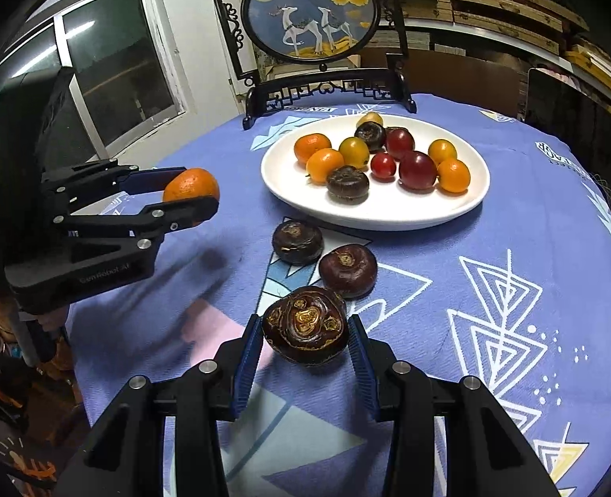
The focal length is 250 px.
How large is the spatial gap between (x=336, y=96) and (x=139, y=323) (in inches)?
23.06

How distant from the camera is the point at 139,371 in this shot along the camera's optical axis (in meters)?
0.14

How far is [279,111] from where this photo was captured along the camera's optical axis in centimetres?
53.2

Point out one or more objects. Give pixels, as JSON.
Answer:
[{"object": "dark brown water chestnut", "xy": [306, 324]}]

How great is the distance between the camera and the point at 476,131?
0.34 metres

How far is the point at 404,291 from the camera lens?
0.16 m

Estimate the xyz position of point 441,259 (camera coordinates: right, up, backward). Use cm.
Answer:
(10.7, -0.7, -17.2)

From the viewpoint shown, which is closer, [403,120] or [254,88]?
[403,120]

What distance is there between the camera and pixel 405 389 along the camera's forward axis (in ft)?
0.20

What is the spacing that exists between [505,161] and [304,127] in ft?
1.00

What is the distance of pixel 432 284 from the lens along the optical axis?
0.523 feet

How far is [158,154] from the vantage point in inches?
43.61

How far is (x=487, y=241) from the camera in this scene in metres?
0.17

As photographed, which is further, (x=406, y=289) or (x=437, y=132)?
(x=437, y=132)

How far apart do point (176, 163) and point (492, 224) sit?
0.53 m

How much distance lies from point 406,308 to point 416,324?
0.54 inches

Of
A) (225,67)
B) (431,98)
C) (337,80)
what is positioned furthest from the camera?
(225,67)

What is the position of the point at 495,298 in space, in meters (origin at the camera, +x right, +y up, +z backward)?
(0.140, -0.035, -0.138)
